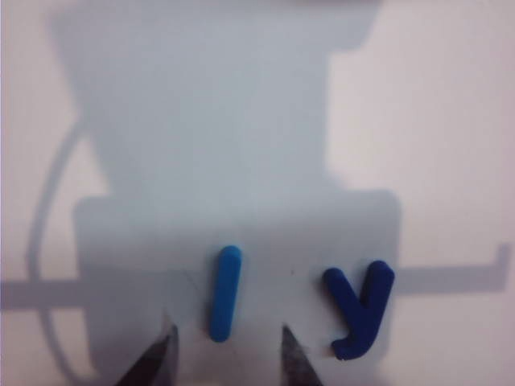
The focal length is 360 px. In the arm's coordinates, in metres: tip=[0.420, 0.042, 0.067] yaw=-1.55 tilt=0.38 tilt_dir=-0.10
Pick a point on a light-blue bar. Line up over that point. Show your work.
Light-blue bar: at (224, 293)
Going straight down, the gripper lands at: (232, 290)
Gap right in the picture ≈ -0.003 m
Gap up in the picture ≈ -0.001 m
Picture right, in the arm's axes = (cos(yaw), sin(yaw)) = (cos(-1.55), sin(-1.55)) = (0.021, -1.000)
Picture up, in the arm's axes = (-sin(yaw), cos(yaw)) = (1.000, 0.021)
Move = gap right × picture right + gap up × picture up = -0.003 × (0.021, -1.000) + (-0.001) × (1.000, 0.021) = (-0.001, 0.003) m
Target = tip + move = (0.420, 0.042) + (-0.001, 0.003) = (0.419, 0.045) m
Length of the move = √((-0.001)² + 0.003²) = 0.003 m
Lined up already (within 0.02 m)? 0.003 < 0.02, so yes
